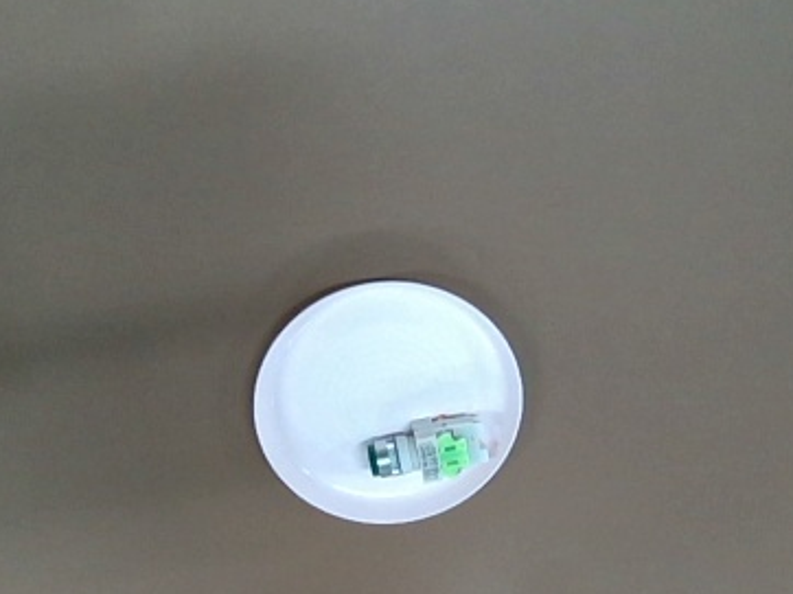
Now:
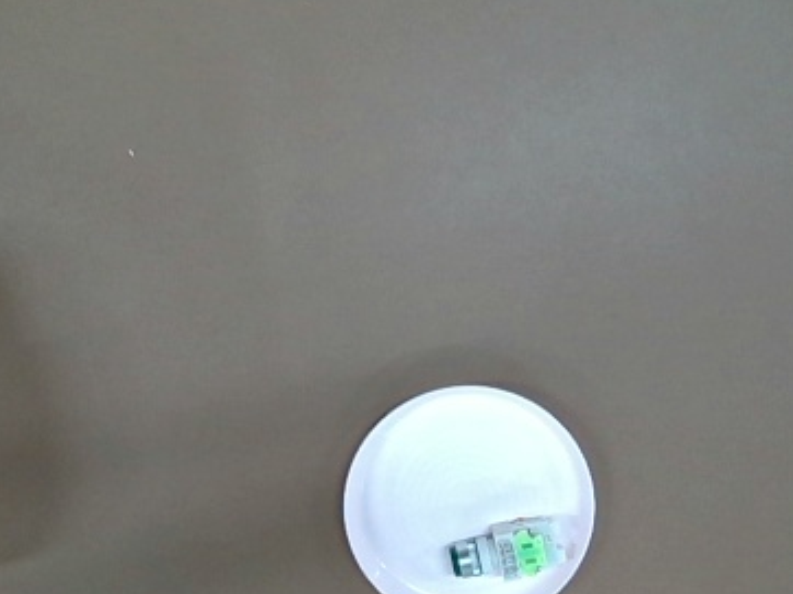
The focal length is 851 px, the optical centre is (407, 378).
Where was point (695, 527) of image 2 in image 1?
[622, 424]
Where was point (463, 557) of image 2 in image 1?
[381, 458]
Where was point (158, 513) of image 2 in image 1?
[42, 408]
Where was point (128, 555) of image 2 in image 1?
[10, 451]
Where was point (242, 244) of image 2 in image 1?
[124, 100]
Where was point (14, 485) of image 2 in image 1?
out of view
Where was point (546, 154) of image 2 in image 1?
[498, 7]
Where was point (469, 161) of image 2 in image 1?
[406, 9]
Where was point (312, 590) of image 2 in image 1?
[219, 485]
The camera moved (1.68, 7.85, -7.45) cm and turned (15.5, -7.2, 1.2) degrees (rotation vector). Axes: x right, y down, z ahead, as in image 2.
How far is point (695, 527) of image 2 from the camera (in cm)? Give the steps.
In image 1: (622, 424)
Lens distortion: small
Corrected for the turn = (622, 424) rotated by (-15.5, 7.2, -1.2) degrees = (760, 666)
Shift in y = 666 - 527 = 139 px
Pixels from centre = 666 - 378 = 288 px
Depth = (focal length * move down - pixels from centre * move ahead) / shift = (851 * 7.85 - 288 * (-7.45)) / 139 = (6680.35 - (-2145.6)) / 139 = 8825.95 / 139 = 63.5 cm
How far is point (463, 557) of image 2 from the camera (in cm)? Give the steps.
In image 1: (381, 458)
Lens distortion: small
Corrected for the turn = (381, 458) rotated by (-15.5, 7.2, -1.2) degrees = (495, 703)
Shift in y = 703 - 557 = 146 px
Pixels from centre = 703 - 378 = 325 px
Depth = (focal length * move down - pixels from centre * move ahead) / shift = (851 * 7.85 - 325 * (-7.45)) / 146 = (6680.35 - (-2421.25)) / 146 = 9101.6 / 146 = 62.3 cm
